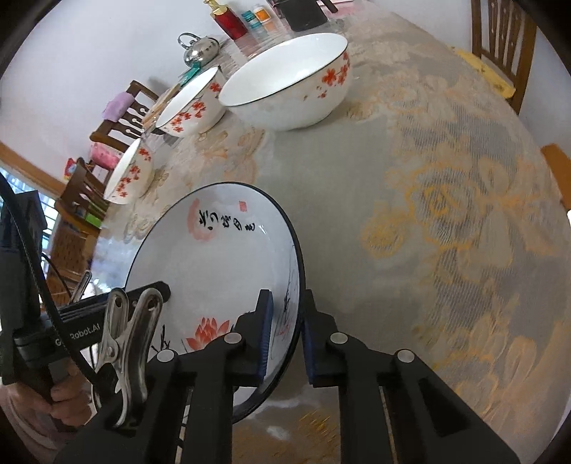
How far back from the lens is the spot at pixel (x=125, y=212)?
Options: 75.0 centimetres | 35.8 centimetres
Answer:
35.8 centimetres
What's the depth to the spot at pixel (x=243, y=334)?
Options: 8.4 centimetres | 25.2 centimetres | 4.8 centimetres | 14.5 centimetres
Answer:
8.4 centimetres
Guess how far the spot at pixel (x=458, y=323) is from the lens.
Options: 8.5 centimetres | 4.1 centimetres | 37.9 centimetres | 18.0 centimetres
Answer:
8.5 centimetres
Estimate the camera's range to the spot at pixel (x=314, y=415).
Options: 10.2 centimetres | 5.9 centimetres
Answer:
10.2 centimetres
